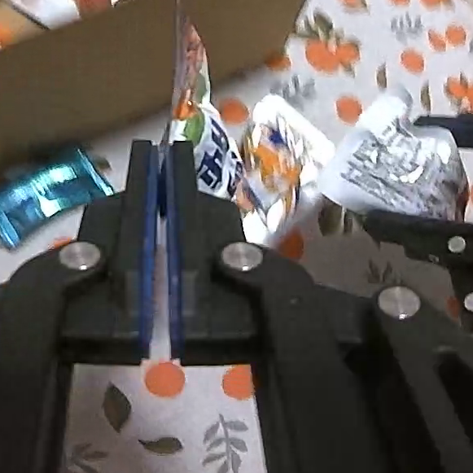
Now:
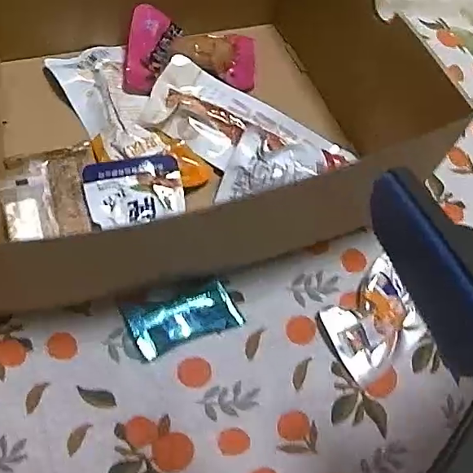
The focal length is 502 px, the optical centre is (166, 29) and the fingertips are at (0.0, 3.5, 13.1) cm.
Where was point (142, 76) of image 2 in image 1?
out of view
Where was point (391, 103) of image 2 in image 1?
out of view
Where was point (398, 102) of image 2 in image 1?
out of view
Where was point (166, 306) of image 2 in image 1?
[22, 183]
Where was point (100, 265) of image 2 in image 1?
out of view
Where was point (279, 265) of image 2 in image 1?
[146, 124]
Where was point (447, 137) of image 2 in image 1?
out of view
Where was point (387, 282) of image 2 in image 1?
[273, 133]
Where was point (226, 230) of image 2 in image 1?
[56, 71]
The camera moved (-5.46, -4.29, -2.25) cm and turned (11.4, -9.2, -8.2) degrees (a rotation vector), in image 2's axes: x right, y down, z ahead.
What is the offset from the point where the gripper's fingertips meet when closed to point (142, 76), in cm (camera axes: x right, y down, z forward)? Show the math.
Same point in image 1: out of view, so can't triangulate
Estimated depth ~ 39.7 cm
Right of the camera = (x - centre x) * depth / focal length = (142 - 166) * 39.7 / 502 = -1.9 cm
Down from the camera = (y - centre y) * depth / focal length = (76 - 29) * 39.7 / 502 = 3.7 cm
Offset = (right, down, depth) - fingertips = (-1.9, 3.7, 39.7) - (0.0, 3.5, 13.1) = (-1.9, 0.2, 26.6) cm
If I closed now, would that point be between the fingertips? no
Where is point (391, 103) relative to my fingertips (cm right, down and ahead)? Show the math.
Same point in image 1: out of view, so can't triangulate
Estimated depth ~ 33.7 cm
Right of the camera ~ 16.4 cm
Down from the camera ~ 5.4 cm
Offset = (right, down, depth) - fingertips = (16.4, 5.4, 33.7) - (0.0, 3.5, 13.1) = (16.4, 1.9, 20.6) cm
If I closed now, would that point be between the fingertips? no
